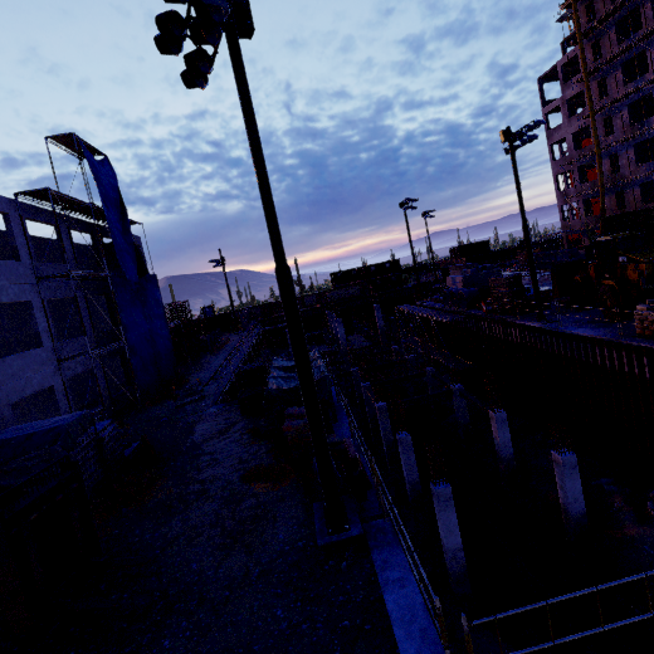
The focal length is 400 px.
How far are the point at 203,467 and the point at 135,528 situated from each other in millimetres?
3029

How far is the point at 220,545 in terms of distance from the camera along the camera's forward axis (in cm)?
951

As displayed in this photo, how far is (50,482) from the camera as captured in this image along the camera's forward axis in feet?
26.4

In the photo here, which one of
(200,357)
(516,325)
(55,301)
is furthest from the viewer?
(200,357)

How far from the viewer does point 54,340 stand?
63.7ft

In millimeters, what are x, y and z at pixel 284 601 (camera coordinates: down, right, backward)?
(4795, -743, -7421)

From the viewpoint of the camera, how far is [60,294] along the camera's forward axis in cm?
2060

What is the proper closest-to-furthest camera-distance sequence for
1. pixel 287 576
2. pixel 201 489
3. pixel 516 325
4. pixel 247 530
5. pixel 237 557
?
pixel 287 576 → pixel 237 557 → pixel 247 530 → pixel 201 489 → pixel 516 325

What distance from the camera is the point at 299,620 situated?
6.97 meters

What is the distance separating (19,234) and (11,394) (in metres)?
7.42

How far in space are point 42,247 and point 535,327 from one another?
104 feet

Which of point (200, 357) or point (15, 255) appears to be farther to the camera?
point (200, 357)

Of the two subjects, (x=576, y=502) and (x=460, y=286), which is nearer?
(x=576, y=502)

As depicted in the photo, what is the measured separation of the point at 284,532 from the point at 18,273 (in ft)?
55.1

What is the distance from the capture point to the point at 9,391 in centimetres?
1594

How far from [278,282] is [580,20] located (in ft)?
180

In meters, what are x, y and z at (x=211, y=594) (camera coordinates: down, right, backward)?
(5.02, -2.18, -7.97)

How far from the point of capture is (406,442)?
20.4m

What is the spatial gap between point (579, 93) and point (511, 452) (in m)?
48.1

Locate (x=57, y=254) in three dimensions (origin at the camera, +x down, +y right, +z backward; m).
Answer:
(-5.22, -19.13, -28.07)

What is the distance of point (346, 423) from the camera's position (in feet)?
48.7

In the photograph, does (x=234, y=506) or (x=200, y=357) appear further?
(x=200, y=357)

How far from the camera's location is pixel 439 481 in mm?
15429
